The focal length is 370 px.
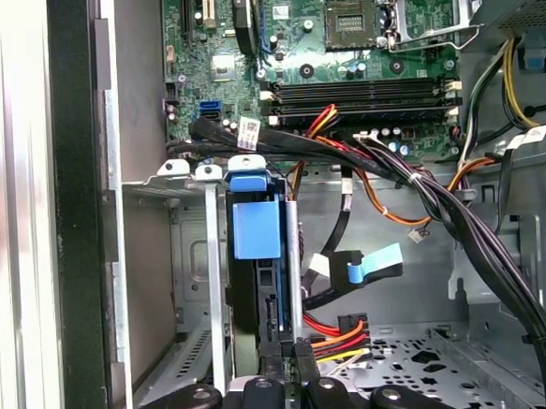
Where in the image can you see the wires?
(336, 332)

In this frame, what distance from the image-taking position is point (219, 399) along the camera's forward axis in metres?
0.102

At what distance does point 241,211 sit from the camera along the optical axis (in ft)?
0.559

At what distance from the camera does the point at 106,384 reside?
0.154m

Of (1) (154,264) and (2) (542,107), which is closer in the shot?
(1) (154,264)

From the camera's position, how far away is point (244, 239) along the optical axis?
0.170 m

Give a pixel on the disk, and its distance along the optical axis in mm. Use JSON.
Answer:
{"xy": [254, 231], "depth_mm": 171}

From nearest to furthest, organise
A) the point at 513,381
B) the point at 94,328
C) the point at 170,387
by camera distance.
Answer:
1. the point at 94,328
2. the point at 170,387
3. the point at 513,381

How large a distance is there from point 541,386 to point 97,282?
25.9 centimetres

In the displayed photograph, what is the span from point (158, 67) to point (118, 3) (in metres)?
0.077

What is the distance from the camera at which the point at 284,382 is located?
0.397 feet

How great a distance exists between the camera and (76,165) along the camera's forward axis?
0.510 ft

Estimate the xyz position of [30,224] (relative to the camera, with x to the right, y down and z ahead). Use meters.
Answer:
(-0.222, 0.018, 0.332)

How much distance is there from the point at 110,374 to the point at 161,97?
0.718ft

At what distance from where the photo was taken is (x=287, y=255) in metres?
0.182

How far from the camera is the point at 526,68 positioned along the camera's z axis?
321mm

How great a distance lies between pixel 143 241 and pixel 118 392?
0.361 ft

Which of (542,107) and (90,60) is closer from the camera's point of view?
(90,60)

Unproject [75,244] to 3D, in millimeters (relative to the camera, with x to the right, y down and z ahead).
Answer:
(-84, 17, 154)
